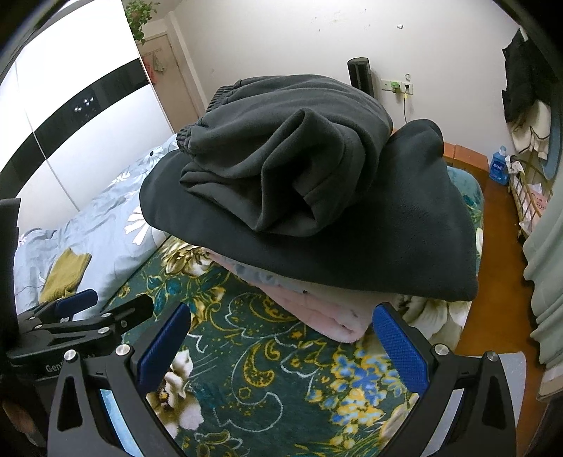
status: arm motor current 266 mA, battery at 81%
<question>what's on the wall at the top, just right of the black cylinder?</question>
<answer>a power outlet</answer>
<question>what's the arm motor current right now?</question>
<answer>266 mA</answer>
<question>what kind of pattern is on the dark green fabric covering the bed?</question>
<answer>floral</answer>
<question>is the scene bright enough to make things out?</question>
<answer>yes, the room is well lit and easy to see.</answer>
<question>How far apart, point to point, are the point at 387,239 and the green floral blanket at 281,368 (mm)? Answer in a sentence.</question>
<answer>The distance is about 205 millimeters.</answer>
